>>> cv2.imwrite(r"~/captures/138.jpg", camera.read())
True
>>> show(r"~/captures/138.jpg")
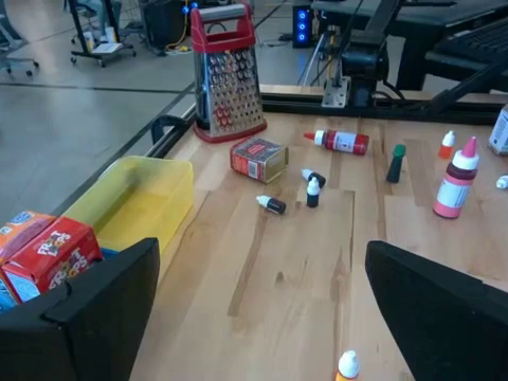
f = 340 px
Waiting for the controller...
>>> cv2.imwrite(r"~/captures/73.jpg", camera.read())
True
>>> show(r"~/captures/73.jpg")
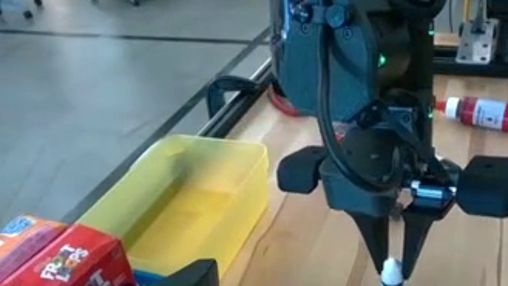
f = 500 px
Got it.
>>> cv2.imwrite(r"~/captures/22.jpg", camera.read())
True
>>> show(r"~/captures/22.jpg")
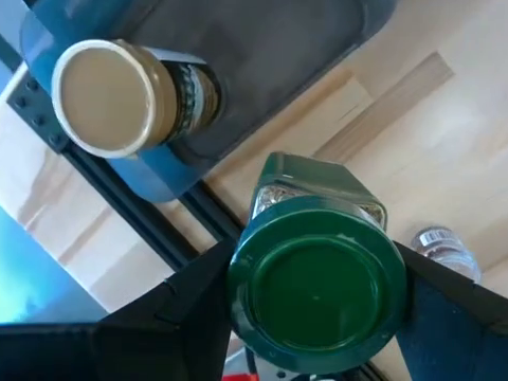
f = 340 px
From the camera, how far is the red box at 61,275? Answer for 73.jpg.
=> 32 cm
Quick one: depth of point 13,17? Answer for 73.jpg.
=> 356 cm
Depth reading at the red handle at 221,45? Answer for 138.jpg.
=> 56 cm
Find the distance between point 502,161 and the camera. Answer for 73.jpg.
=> 29 cm
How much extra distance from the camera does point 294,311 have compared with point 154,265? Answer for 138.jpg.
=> 25 cm
